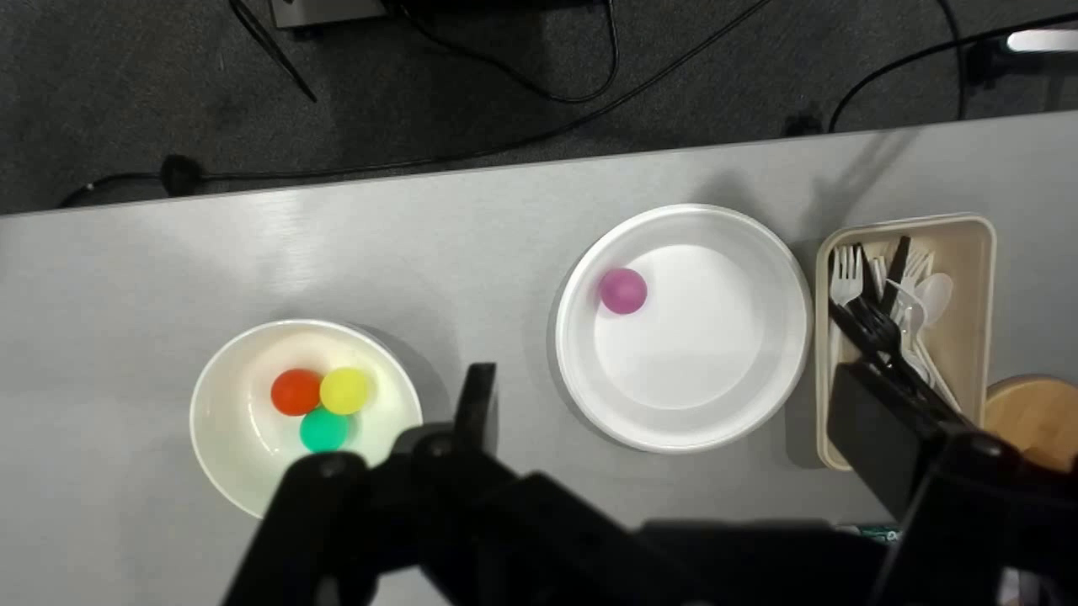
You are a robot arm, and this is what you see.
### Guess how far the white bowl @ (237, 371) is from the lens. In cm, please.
The estimated depth of the white bowl @ (237, 371) from the camera is 50.1 cm.

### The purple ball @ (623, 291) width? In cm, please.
The purple ball @ (623, 291) is approximately 4.2 cm in width.

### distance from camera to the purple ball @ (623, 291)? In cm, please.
The z-distance from the camera to the purple ball @ (623, 291) is 51.4 cm.

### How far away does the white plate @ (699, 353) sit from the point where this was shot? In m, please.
Looking through the camera, the white plate @ (699, 353) is about 0.566 m away.

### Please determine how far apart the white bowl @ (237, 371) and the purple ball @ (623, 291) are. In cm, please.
Between the white bowl @ (237, 371) and the purple ball @ (623, 291), the distance is 32.2 cm.

